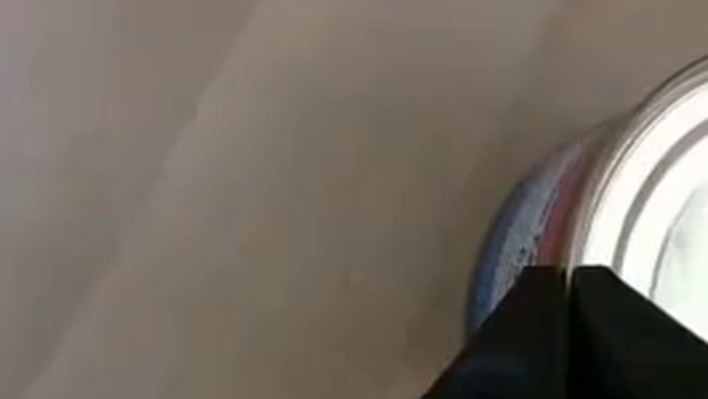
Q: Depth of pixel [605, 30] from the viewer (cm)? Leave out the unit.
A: 15.2
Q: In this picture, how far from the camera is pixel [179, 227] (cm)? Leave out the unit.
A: 13.1
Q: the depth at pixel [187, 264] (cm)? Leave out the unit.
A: 13.0
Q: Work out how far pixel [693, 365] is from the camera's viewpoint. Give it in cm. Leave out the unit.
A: 7.4
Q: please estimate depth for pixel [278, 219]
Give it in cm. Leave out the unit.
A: 13.4
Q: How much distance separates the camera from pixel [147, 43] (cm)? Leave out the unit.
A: 13.2
